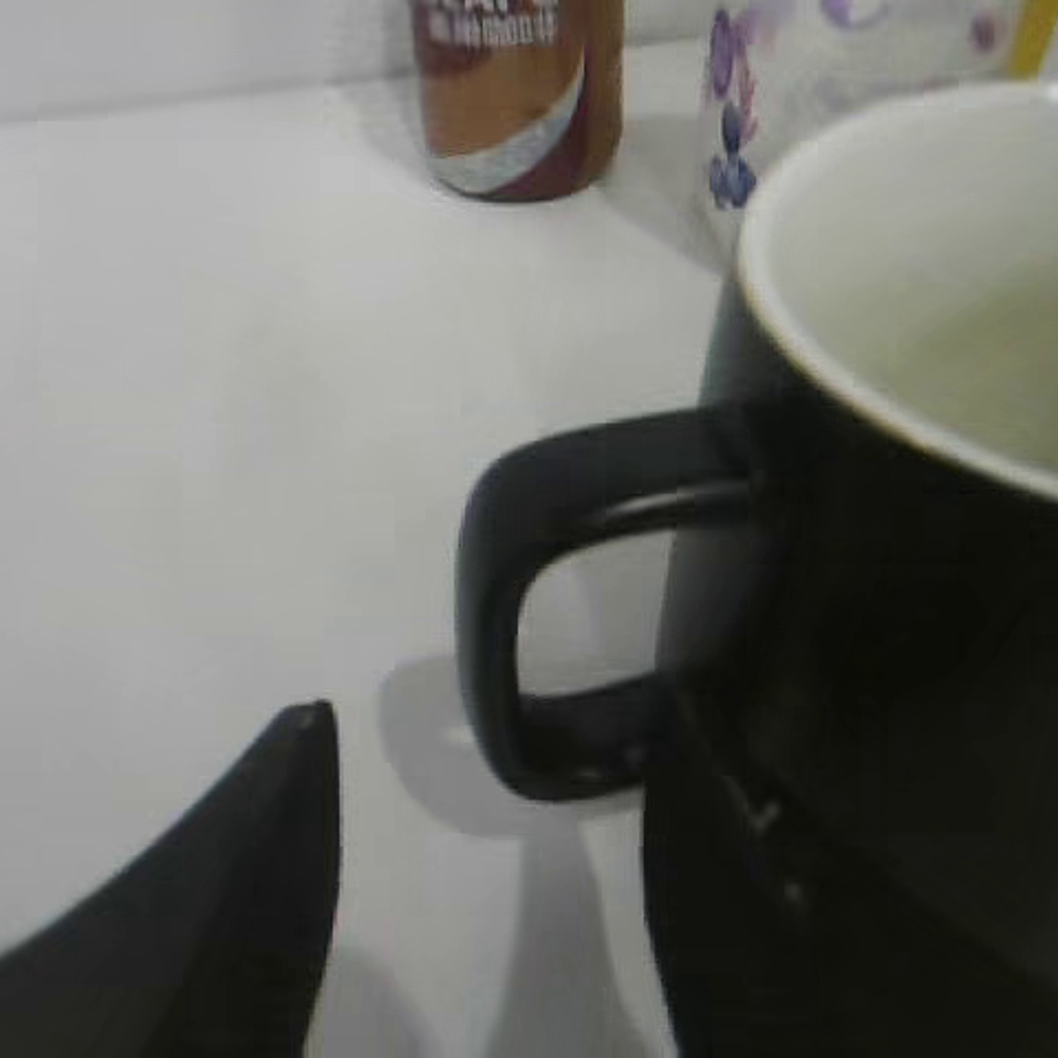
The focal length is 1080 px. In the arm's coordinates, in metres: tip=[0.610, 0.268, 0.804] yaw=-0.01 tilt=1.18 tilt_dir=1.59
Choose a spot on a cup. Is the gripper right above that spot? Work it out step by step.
Cup: at (951, 574)
Spot straight below the gripper: (499, 923)
Gap right in the image ≈ 0.041 m
Gap up in the image ≈ -0.003 m
Image right, in the arm's axes = (cos(yaw), sin(yaw)) = (cos(-0.01), sin(-0.01)) = (1.000, -0.010)
Image up, in the arm's axes = (-sin(yaw), cos(yaw)) = (0.010, 1.000)
Move = gap right × image right + gap up × image up = 0.041 × (1.000, -0.010) + (-0.003) × (0.010, 1.000) = (0.041, -0.003) m
Goal = tip + move = (0.610, 0.268) + (0.041, -0.003) = (0.651, 0.265) m
Length of the move = √(0.041² + (-0.003)²) = 0.041 m
Lined up (within 0.02 m)? 0.041 ≥ 0.02, so no
